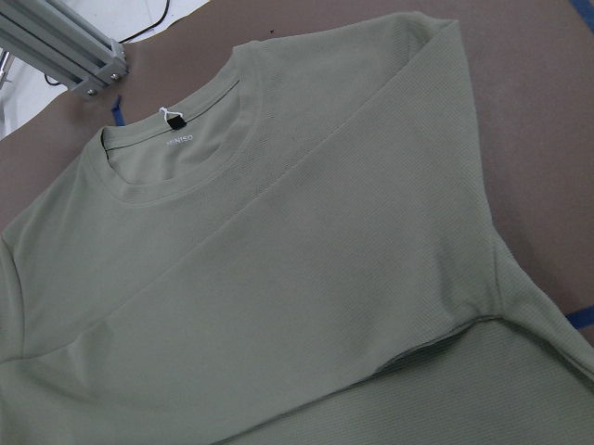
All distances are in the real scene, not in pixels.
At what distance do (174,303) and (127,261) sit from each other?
7.1 cm

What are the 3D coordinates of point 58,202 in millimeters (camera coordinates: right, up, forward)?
(-256, 20, 460)

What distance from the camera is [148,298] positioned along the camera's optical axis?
1.261ft

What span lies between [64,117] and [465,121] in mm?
427

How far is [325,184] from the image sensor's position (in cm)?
34.5

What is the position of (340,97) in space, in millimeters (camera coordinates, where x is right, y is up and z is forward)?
(35, 103, 359)

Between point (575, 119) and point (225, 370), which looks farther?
point (225, 370)

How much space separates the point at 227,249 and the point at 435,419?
0.661ft

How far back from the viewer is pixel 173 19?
1.996ft

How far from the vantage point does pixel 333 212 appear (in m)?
0.34

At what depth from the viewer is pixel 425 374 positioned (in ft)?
0.93

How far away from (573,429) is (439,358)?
0.08m

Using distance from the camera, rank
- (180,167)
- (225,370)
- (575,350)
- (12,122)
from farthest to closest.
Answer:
(12,122) → (180,167) → (225,370) → (575,350)

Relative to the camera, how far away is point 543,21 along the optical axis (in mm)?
311

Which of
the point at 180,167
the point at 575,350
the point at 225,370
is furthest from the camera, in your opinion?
the point at 180,167

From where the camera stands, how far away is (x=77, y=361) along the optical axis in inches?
15.70

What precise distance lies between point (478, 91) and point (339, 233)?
14.7 cm

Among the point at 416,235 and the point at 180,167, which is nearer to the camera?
the point at 416,235

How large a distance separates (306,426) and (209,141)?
257 mm

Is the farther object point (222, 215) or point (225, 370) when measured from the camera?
point (222, 215)

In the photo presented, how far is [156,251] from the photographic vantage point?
0.40 metres

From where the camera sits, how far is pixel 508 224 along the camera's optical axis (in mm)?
289

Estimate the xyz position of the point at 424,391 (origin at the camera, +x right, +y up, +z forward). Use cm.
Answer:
(8.3, -11.2, 28.1)
